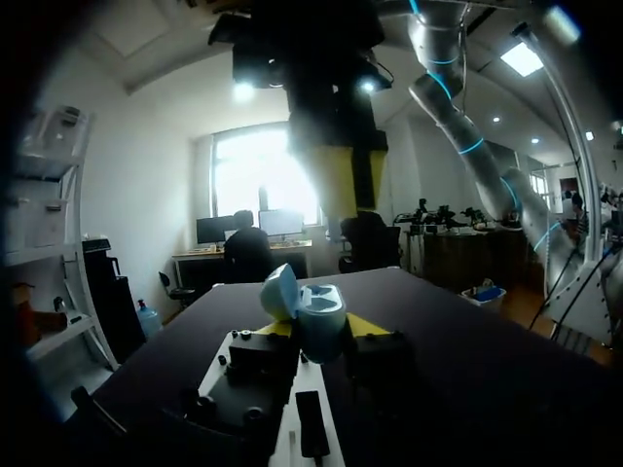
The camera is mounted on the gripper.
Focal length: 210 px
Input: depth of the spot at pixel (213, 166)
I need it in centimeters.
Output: Close to 269.6 centimeters.
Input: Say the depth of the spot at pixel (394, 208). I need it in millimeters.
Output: It's 3117 millimeters away.
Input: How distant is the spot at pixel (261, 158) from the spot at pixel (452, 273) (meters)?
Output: roughly 2.786 meters
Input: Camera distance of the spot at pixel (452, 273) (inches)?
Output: Approximately 61.3 inches.
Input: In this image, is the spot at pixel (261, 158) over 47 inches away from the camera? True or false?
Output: True
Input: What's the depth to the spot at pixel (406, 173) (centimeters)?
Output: Its depth is about 280.4 centimeters.
